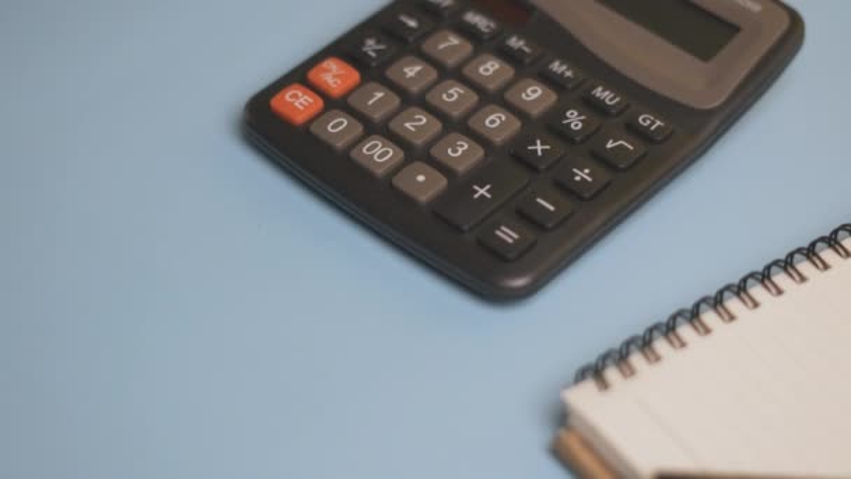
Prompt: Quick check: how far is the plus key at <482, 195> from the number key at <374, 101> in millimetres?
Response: ~57 mm

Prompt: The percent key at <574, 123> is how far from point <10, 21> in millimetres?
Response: ~222 mm

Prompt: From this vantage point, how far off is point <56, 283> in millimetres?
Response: ~516 mm

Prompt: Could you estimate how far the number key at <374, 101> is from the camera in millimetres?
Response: ~543 mm

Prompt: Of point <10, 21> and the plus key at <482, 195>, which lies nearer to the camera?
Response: the plus key at <482, 195>

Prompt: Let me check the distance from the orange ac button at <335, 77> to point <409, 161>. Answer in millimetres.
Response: ~48 mm

